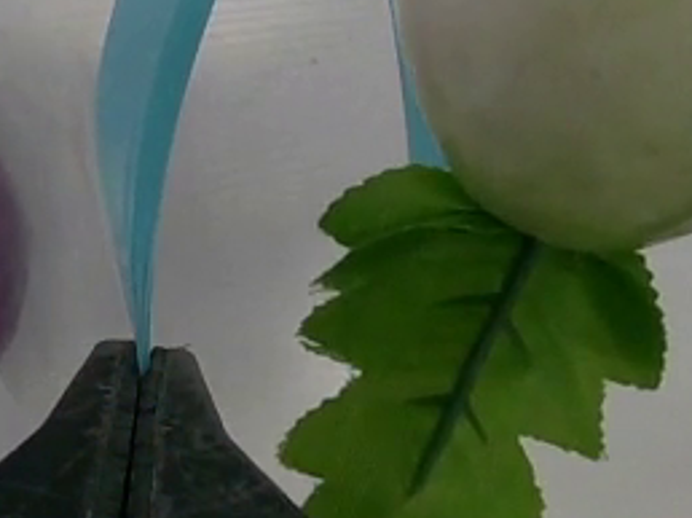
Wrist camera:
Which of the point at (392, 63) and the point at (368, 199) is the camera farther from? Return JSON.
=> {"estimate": "point at (392, 63)"}
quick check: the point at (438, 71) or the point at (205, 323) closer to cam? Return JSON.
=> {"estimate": "point at (438, 71)"}
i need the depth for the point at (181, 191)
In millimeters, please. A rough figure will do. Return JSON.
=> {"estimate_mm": 293}
